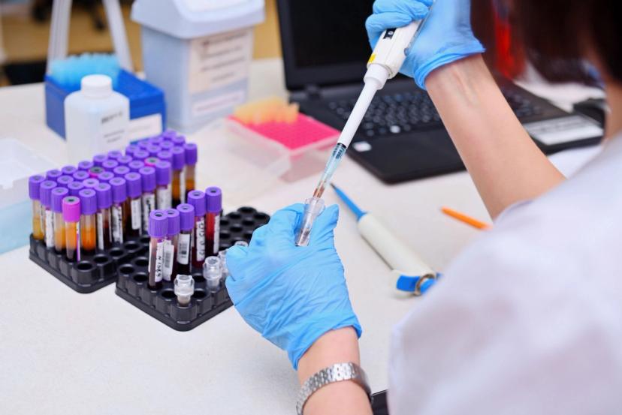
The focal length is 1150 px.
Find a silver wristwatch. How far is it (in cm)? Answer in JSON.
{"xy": [331, 378], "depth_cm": 100.1}
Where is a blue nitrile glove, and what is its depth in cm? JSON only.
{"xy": [291, 283], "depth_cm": 105.2}
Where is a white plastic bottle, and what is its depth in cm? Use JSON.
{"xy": [95, 118], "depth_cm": 131.5}
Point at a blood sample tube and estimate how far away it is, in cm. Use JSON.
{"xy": [157, 247], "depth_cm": 112.8}
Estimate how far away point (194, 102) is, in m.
1.484
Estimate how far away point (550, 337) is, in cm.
80.6
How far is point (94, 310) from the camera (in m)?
1.128
